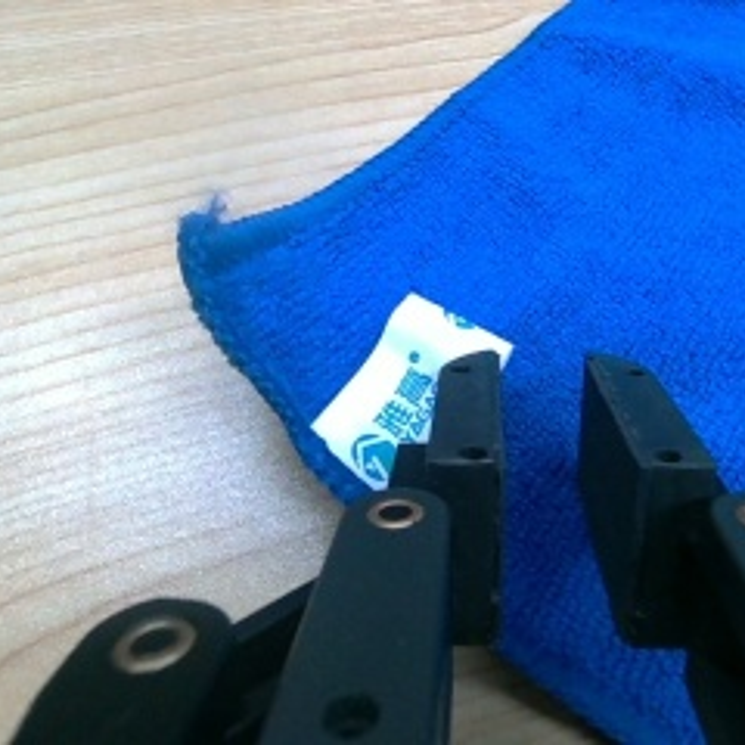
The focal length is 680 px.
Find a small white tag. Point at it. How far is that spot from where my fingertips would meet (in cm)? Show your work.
Where the fingertips would meet: at (532, 417), depth: about 11.4 cm
Small white tag: at (377, 414), depth: about 9.9 cm
Ahead = object depth - fingertip depth = 9.9 - 11.4 = -1.5 cm
Right of the fingertips: about -2.4 cm
Down from the fingertips: about -0.1 cm
Distance = sqrt(ahead^2 + right^2 + down^2) = sqrt((-1.5)^2 + (-2.4)^2 + (-0.1)^2) = 2.8 cm
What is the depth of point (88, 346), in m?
0.120
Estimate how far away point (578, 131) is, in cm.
14.7
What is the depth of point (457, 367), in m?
0.093
